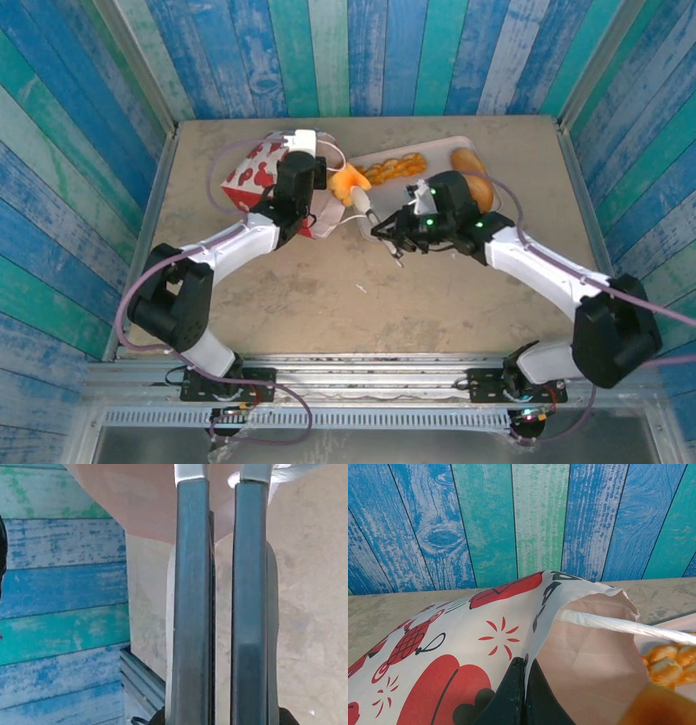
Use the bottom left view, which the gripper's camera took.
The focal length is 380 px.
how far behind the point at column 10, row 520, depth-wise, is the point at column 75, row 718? About 12.0 centimeters.
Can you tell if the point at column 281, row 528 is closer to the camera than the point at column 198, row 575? No.
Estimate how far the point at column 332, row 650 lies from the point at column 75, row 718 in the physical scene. About 60.5 centimeters.
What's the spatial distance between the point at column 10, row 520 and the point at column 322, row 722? About 55.5 centimeters.
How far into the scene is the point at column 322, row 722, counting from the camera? About 28.9 centimeters.
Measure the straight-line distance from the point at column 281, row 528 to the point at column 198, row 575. About 24.4 centimeters.
